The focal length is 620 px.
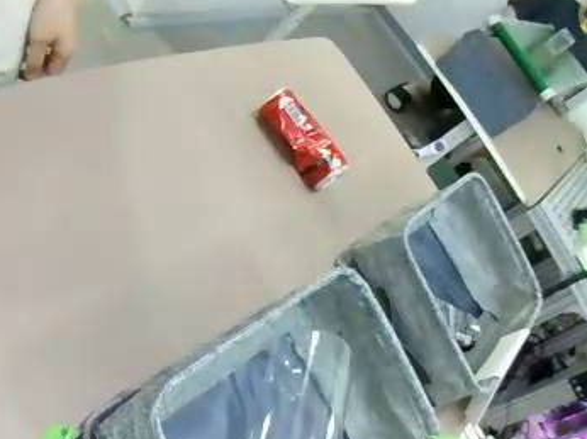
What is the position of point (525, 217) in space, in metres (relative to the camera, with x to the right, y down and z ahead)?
(0.709, -0.018, 1.799)

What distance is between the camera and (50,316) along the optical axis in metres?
0.472

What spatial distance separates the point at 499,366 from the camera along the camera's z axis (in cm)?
71.0

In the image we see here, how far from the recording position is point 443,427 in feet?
2.346

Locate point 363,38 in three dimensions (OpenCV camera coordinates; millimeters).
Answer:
(394, -981, 3234)

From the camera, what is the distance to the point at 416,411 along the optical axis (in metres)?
0.584

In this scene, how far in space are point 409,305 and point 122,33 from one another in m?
1.748

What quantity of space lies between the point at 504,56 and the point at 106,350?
162.5cm

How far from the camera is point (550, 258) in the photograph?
1.958 m

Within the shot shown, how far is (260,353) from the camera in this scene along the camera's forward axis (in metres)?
0.586

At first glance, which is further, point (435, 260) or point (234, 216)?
point (435, 260)

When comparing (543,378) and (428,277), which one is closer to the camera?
(428,277)

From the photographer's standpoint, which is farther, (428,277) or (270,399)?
(428,277)

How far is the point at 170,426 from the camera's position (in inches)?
19.13

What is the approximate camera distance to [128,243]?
0.559 meters

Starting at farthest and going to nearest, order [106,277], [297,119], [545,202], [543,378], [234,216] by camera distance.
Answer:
[543,378] > [545,202] > [297,119] > [234,216] > [106,277]

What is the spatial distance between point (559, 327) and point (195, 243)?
1853 mm

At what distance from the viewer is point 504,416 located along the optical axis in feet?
6.536

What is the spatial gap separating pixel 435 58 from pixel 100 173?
1.407 m

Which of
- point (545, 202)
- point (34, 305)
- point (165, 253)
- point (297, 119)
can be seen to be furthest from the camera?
point (545, 202)

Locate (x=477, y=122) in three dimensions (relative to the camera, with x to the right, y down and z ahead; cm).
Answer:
(55.2, -29.4, 178.0)

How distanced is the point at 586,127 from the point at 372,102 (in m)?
1.962

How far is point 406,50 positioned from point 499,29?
170.3 cm
